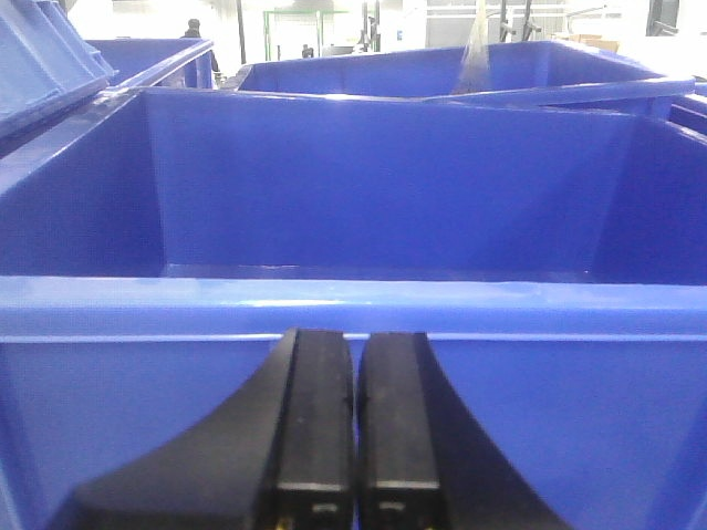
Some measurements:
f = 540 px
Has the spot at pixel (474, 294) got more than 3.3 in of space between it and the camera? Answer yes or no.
yes

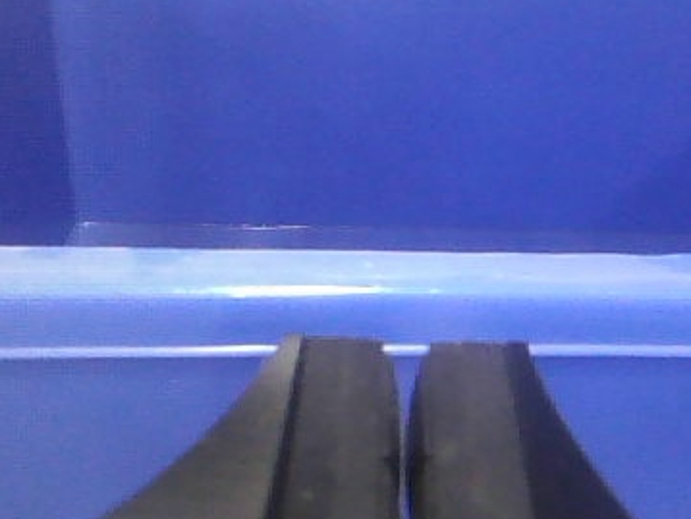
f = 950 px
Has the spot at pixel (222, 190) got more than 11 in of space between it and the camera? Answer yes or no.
yes

